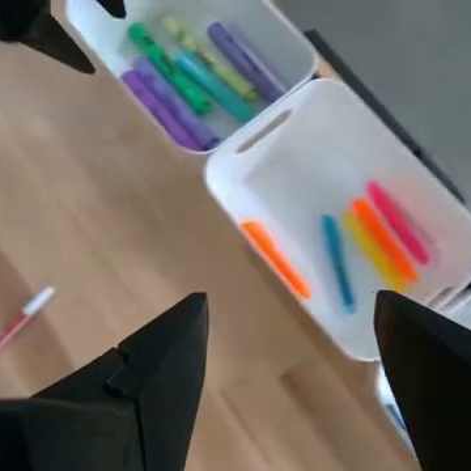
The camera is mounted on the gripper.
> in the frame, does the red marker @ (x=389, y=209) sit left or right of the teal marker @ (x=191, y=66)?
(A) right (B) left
(A)
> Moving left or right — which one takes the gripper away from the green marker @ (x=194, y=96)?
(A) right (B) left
(A)
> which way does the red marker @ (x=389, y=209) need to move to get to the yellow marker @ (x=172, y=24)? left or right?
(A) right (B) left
(B)
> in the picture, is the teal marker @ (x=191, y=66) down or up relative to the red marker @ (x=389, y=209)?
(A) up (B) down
(A)
